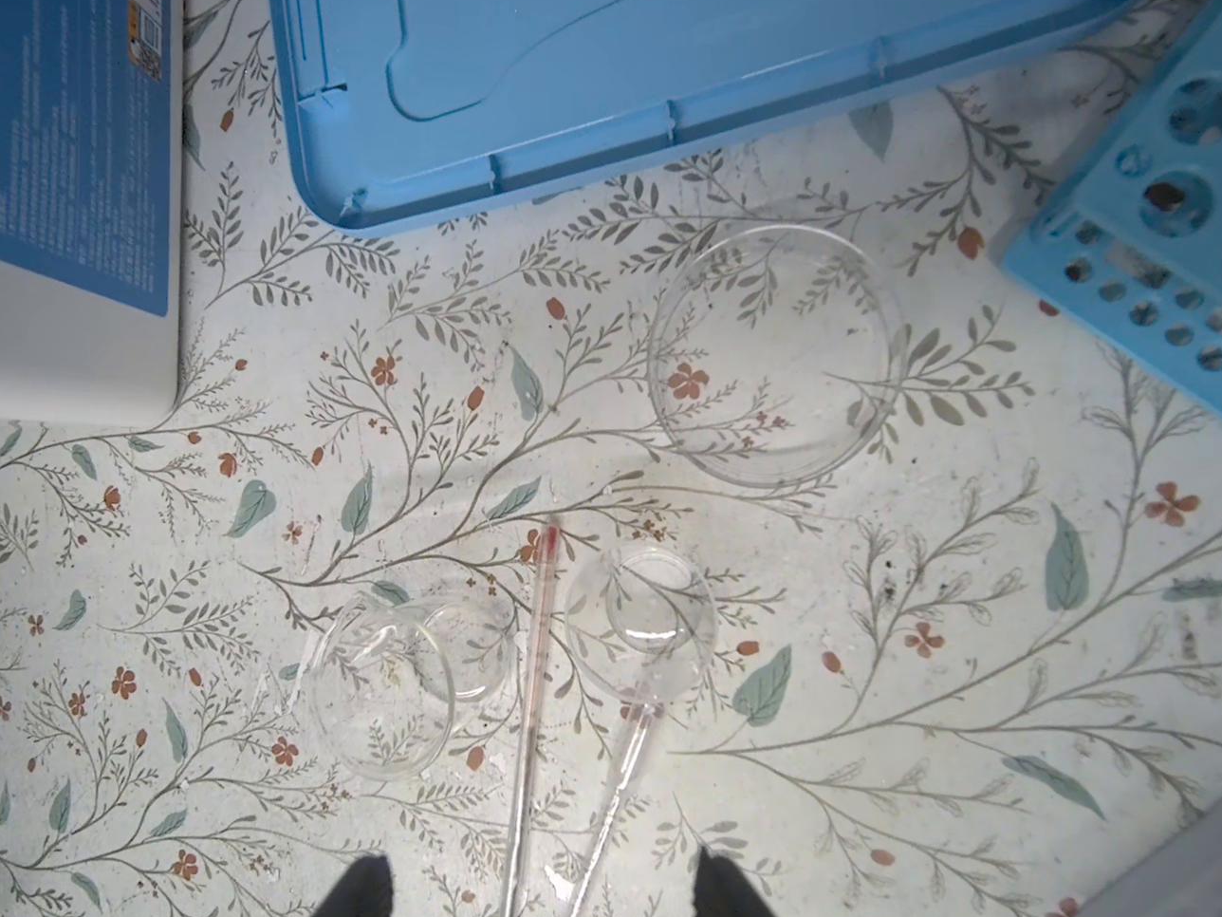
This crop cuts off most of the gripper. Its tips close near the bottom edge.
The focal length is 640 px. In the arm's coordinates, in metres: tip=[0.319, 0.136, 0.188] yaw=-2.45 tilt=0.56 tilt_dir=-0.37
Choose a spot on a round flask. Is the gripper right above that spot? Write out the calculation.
Round flask: pixel (640, 626)
Spot straight below the gripper: (659, 662)
Gap right in the image ~ -0.008 m
Gap up in the image ~ 0.013 m
Image right, in the arm's axes = (cos(yaw), sin(yaw)) = (cos(-2.45), sin(-2.45)) = (-0.770, -0.638)
Image up, in the arm's axes = (-sin(yaw), cos(yaw)) = (0.638, -0.770)
Move = gap right * image right + gap up * image up = -0.008 * (-0.770, -0.638) + 0.013 * (0.638, -0.770) = (0.014, -0.005) m
Target = tip + move = (0.319, 0.136) + (0.014, -0.005) = (0.333, 0.131) m
Length of the move = sqrt(0.014**2 + (-0.005)**2) = 0.015 m
Lined up (within 0.02 m)? 0.015 < 0.02, so yes
